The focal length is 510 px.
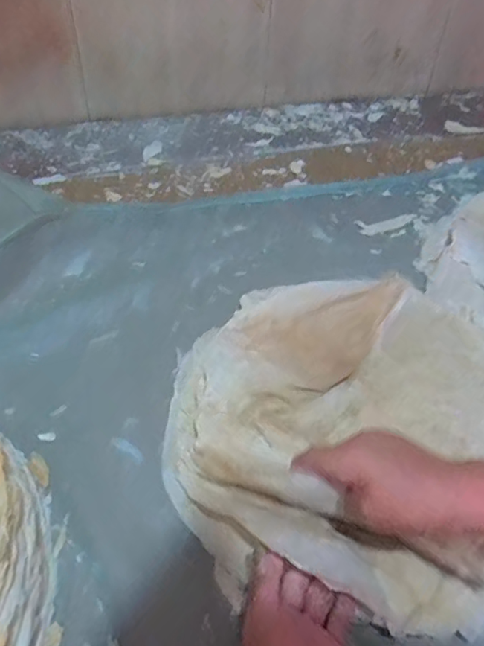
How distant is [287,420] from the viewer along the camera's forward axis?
1.865ft

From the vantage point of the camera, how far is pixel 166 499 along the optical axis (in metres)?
0.516

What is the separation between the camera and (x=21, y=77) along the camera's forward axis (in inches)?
38.18

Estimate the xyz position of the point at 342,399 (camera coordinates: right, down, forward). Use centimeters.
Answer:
(10.6, 7.6, 58.2)

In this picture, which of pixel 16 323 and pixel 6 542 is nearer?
pixel 6 542

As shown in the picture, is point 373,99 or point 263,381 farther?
point 373,99

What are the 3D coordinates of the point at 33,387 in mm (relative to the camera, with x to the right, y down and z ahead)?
(-242, 70, 589)

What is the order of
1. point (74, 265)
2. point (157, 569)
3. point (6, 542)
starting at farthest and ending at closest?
1. point (74, 265)
2. point (157, 569)
3. point (6, 542)

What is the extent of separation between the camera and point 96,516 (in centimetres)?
50.7

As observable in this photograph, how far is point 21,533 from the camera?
16.12 inches

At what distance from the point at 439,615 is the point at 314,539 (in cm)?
10.9

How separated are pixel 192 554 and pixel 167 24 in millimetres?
941

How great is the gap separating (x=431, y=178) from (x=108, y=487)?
2.437 feet

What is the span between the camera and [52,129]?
3.303 feet

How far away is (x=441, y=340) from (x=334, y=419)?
160 millimetres

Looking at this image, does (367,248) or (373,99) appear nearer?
(367,248)

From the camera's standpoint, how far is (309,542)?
0.466 meters

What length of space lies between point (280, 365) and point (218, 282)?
0.669 feet

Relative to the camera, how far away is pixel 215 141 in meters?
0.997

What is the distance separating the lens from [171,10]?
93.3cm

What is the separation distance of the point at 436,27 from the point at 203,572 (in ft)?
3.877

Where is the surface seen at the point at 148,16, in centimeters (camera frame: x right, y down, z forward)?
(-19.0, -62.4, 92.9)

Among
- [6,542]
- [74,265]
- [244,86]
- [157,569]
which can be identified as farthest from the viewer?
[244,86]
